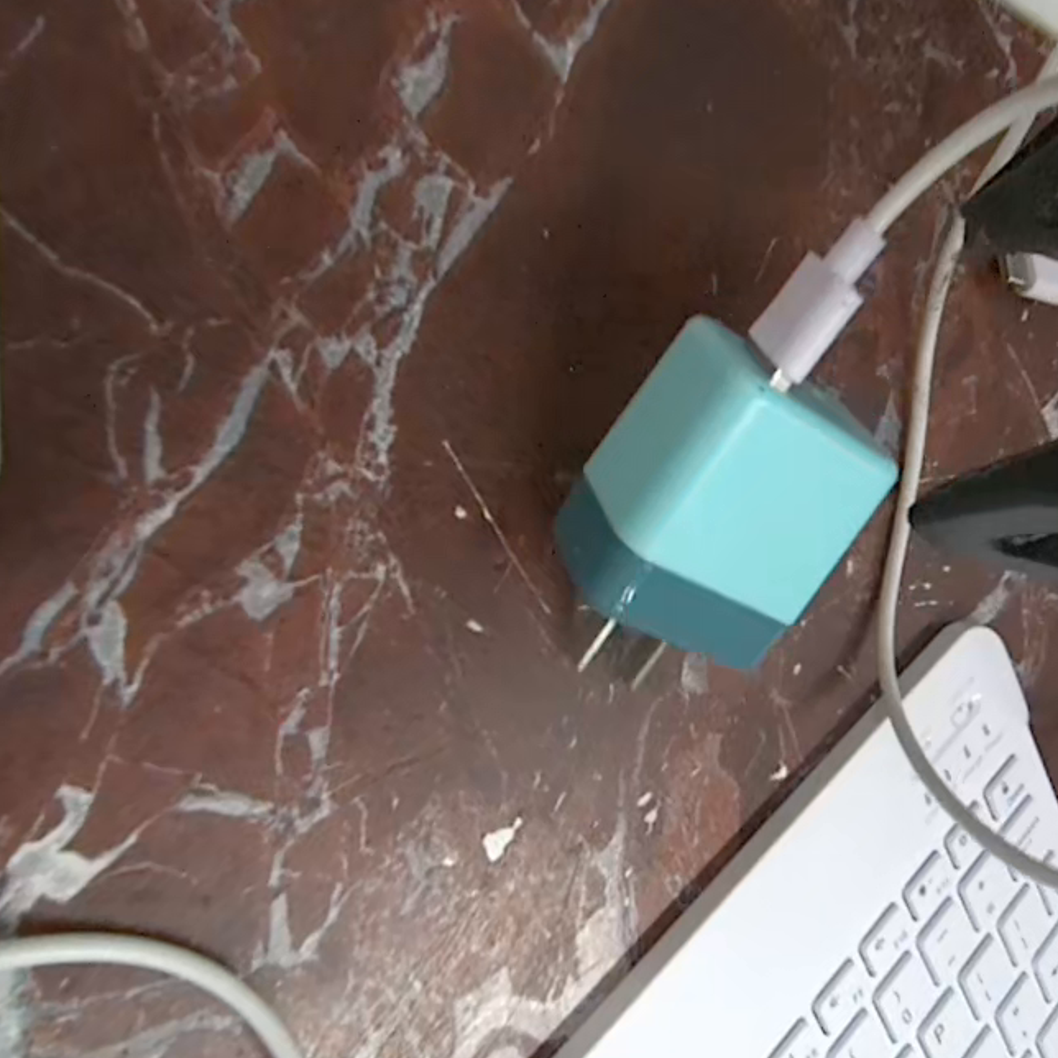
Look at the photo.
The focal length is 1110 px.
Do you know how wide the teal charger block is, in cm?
4.4 cm.
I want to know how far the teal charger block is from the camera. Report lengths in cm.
17.4 cm.
